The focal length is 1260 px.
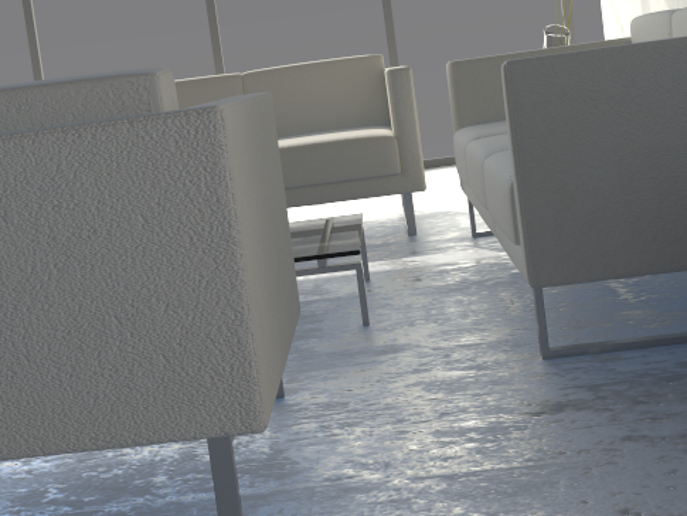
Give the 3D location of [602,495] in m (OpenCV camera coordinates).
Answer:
(0.35, 0.32, 1.75)

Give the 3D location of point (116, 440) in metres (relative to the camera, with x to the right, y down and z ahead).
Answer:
(-0.30, 0.24, 1.68)

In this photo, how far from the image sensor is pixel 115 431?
168cm

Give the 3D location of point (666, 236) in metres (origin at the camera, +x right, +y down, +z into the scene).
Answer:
(0.61, -0.04, 2.42)

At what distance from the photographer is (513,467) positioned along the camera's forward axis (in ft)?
6.26

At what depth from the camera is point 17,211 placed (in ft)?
5.37

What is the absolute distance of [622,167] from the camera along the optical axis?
7.88 feet

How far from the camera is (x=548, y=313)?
2.92m

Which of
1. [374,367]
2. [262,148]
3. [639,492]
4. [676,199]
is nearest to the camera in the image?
[639,492]

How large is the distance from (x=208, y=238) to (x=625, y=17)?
4.03 m

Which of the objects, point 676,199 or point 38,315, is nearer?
point 38,315

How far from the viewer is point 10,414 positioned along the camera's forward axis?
5.52 feet

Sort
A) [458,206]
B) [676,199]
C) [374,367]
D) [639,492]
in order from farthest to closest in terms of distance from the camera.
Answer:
1. [458,206]
2. [374,367]
3. [676,199]
4. [639,492]

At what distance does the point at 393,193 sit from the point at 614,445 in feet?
8.37

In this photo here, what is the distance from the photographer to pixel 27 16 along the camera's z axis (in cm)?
688

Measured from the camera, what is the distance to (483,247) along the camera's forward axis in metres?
4.00

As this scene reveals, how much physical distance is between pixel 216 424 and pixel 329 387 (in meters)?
0.84

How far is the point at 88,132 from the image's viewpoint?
1.62 metres

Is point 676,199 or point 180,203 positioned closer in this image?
point 180,203

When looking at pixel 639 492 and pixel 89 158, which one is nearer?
pixel 89 158

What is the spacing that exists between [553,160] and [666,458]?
28.2 inches

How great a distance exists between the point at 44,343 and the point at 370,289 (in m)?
1.90

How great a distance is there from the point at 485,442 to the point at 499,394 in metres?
0.28
